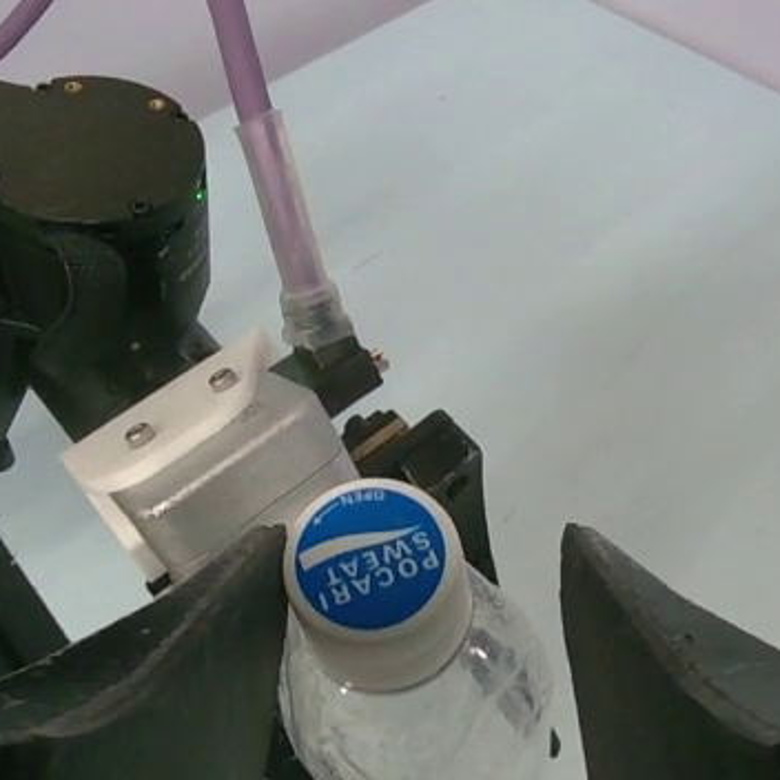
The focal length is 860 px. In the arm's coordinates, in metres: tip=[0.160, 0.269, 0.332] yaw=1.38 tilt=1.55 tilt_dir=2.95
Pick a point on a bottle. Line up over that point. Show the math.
Bottle: pixel (415, 674)
Where the gripper would land: (413, 534)
Gap right in the picture ~ -0.001 m
Gap up in the picture ~ -0.023 m
Picture right, in the arm's axes = (cos(yaw), sin(yaw)) = (cos(1.38), sin(1.38)) = (0.190, 0.982)
Picture up, in the arm's axes = (-sin(yaw), cos(yaw)) = (-0.982, 0.190)
Move = gap right * picture right + gap up * picture up = -0.001 * (0.190, 0.982) + (-0.023) * (-0.982, 0.190) = (0.022, -0.005) m
Target = tip + move = (0.160, 0.269) + (0.022, -0.005) = (0.182, 0.264) m
Length of the move = sqrt(0.022**2 + (-0.005)**2) = 0.023 m
Lined up before moving (within 0.02 m)? 0.023 >= 0.02, so no
